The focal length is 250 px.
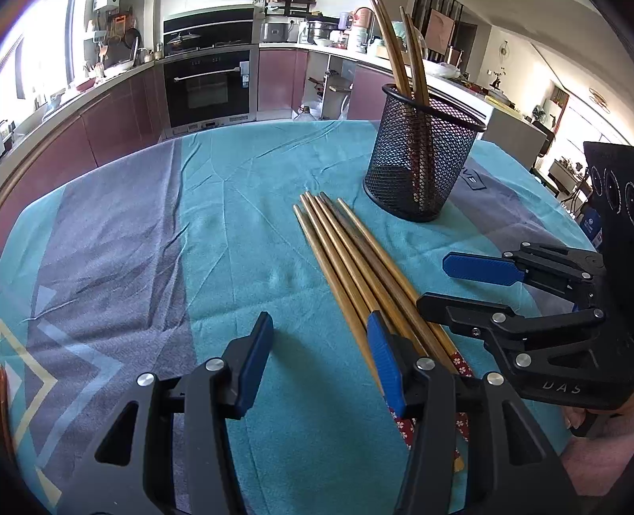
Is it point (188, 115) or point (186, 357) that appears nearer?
point (186, 357)

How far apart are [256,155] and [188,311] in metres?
0.173

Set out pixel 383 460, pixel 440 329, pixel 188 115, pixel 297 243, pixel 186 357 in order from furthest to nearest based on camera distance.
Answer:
pixel 188 115 > pixel 297 243 > pixel 440 329 > pixel 186 357 > pixel 383 460

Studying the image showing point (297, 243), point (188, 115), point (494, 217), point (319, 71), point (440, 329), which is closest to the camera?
point (440, 329)

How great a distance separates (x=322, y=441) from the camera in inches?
3.58

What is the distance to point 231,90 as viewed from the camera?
1.706 metres

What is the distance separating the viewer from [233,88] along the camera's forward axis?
1686mm

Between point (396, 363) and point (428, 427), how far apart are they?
3.1 centimetres

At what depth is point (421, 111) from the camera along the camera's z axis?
130mm

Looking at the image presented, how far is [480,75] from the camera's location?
2.617m

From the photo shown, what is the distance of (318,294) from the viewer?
0.143 metres

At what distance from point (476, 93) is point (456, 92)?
0.251 m

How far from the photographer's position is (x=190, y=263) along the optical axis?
14.4 cm

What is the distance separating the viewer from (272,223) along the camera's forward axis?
0.175 meters

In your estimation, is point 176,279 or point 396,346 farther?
point 176,279

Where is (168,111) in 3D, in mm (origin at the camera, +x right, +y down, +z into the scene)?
(-1311, -1277, 1573)

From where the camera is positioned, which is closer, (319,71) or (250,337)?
(250,337)

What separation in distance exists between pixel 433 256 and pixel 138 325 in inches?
8.20

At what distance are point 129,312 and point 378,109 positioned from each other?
3.920ft

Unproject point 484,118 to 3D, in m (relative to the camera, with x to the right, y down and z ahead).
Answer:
(0.493, -0.410, 0.504)

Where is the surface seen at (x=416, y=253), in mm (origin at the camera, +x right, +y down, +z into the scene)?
(75, -3, 173)

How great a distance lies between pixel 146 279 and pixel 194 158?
5.67 inches

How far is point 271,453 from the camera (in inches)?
3.31
